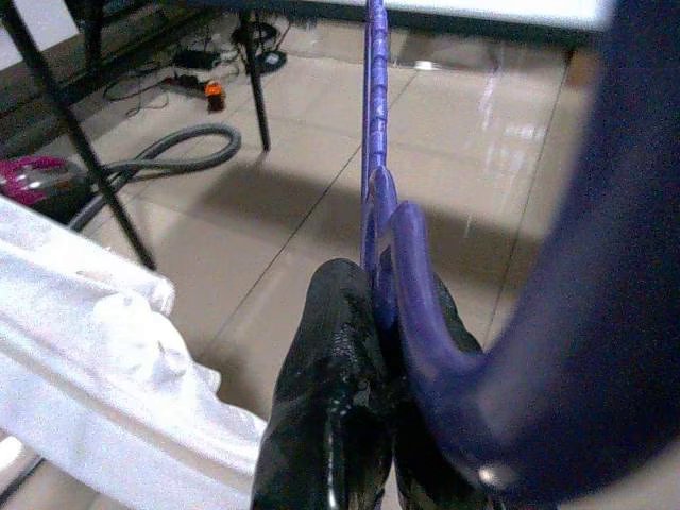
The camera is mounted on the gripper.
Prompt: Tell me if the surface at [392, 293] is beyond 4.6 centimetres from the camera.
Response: Yes

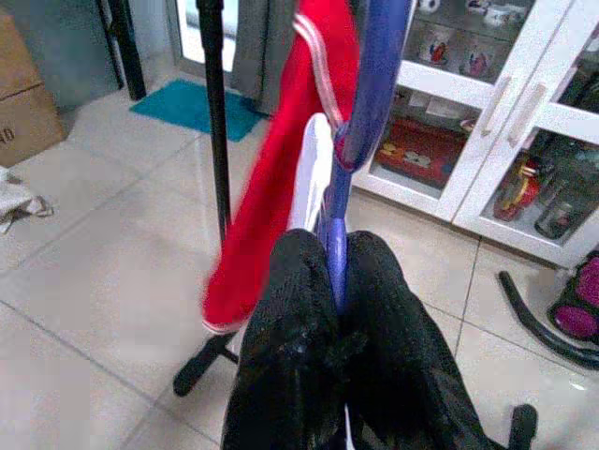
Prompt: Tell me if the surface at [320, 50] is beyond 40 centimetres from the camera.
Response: No

